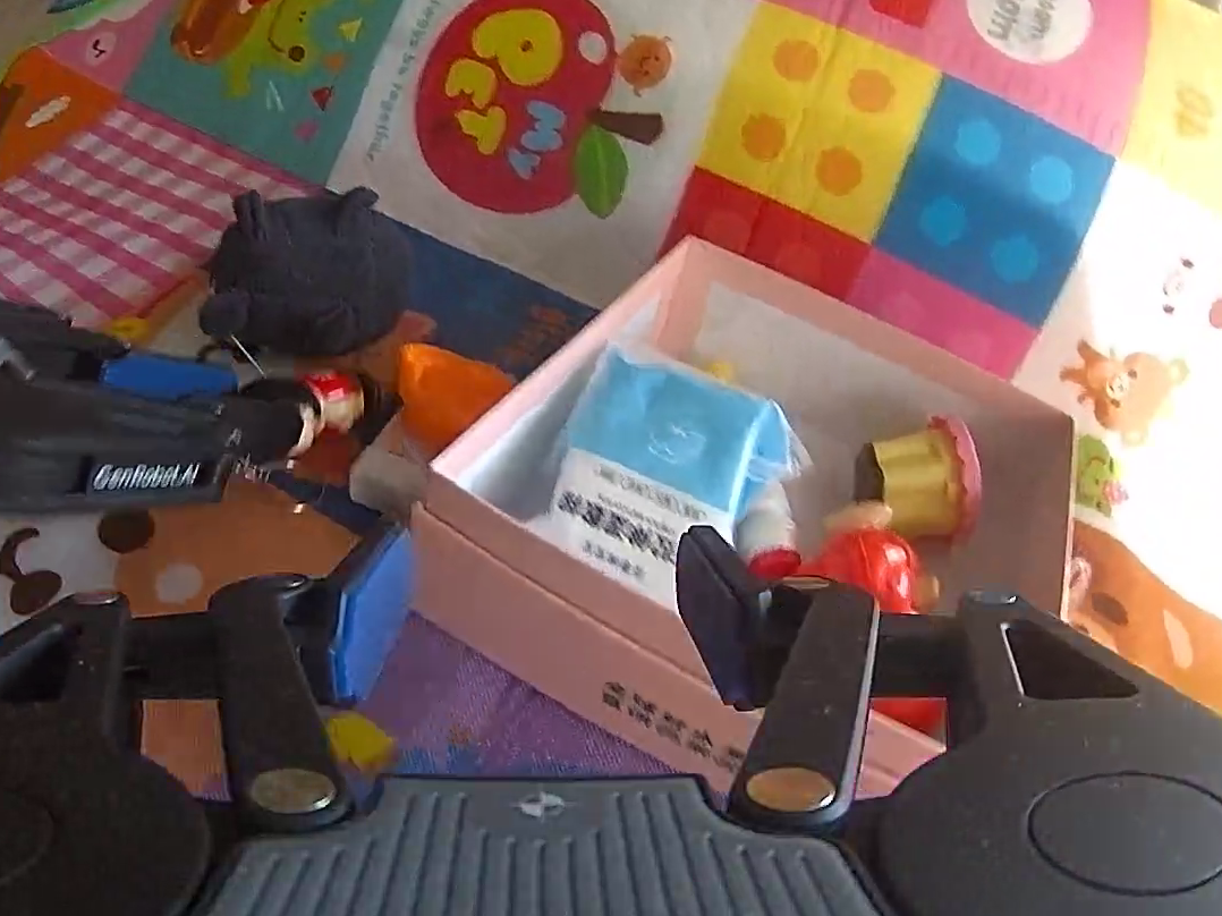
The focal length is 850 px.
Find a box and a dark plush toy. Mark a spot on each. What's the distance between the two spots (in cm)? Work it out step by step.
Box: at (614, 653), depth ≈ 22.6 cm
Dark plush toy: at (312, 274), depth ≈ 33.8 cm
Offset across the image ≈ 16.2 cm
Depth offset = 33.8 - 22.6 = 11.2 cm
Straight-line distance = √(offset across the image² + depth offset²) = √(16.2² + 11.2²) = 19.7 cm
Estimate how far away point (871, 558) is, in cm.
26.5
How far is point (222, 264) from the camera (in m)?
0.343
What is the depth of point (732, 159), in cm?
41.6
